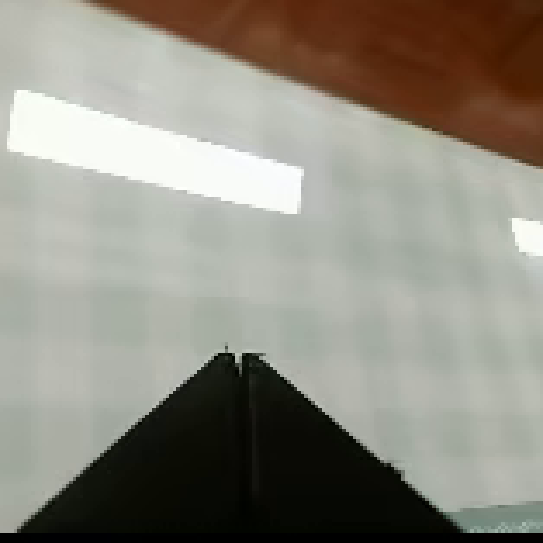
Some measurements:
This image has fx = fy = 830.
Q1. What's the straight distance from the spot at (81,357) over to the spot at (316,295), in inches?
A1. 8.3 inches

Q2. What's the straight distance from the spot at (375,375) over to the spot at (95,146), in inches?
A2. 10.7 inches

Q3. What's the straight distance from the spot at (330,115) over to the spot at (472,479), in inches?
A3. 13.1 inches

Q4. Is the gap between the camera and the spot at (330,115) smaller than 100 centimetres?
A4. yes

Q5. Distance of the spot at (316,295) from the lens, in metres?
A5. 0.640 metres

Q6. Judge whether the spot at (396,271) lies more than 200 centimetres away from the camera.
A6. no

